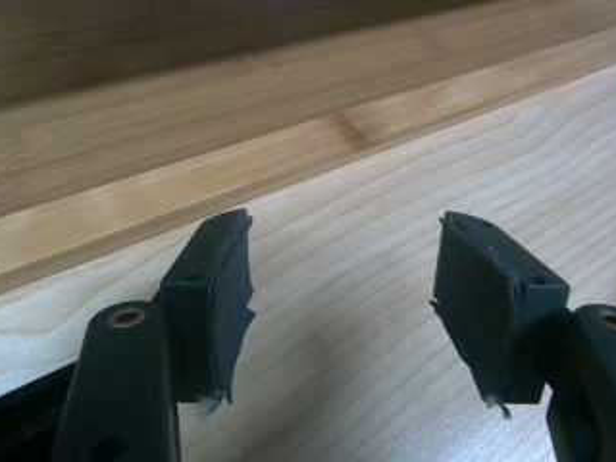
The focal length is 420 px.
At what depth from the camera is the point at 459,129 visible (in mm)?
197

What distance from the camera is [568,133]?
0.684 feet

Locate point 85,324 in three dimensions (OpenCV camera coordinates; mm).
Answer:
(-66, 28, 123)

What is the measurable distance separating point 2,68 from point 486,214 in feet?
0.687

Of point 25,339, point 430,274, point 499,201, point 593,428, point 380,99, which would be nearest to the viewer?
point 593,428

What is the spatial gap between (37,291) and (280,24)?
0.570ft

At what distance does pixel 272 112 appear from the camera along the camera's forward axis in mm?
181

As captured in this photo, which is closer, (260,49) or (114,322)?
(114,322)

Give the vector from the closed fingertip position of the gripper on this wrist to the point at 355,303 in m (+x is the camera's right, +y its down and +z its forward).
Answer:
(0.007, 0.016, 0.025)

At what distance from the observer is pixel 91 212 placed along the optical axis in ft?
0.438

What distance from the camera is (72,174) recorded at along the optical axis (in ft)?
0.484

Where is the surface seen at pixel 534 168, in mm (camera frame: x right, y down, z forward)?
(103, -28, 190)

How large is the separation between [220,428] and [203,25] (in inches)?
7.42

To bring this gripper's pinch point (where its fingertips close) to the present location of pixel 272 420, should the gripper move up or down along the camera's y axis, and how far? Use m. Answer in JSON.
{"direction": "down", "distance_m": 0.045}

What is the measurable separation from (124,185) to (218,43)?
101 mm

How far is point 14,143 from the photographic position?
0.151m

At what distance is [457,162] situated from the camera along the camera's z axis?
18.5 centimetres

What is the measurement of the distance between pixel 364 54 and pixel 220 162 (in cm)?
10.9

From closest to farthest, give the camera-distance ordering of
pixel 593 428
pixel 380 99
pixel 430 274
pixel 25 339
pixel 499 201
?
pixel 593 428 → pixel 25 339 → pixel 430 274 → pixel 499 201 → pixel 380 99

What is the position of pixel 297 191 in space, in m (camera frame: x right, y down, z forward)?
(-0.004, -0.015, 0.163)

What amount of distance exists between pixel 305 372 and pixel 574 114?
0.199m

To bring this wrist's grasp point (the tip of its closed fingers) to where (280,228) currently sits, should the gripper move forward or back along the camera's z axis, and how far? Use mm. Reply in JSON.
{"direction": "forward", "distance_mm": 38}

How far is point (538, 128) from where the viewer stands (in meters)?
0.208

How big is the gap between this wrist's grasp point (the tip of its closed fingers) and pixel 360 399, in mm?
43

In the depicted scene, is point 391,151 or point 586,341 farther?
point 391,151

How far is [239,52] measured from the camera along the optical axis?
0.663 ft

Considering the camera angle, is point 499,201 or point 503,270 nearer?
point 503,270
